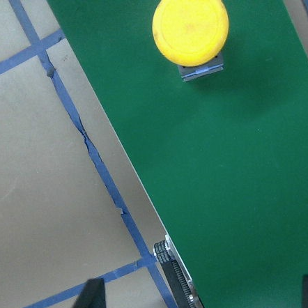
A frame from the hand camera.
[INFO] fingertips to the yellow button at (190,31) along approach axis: 3.1 cm
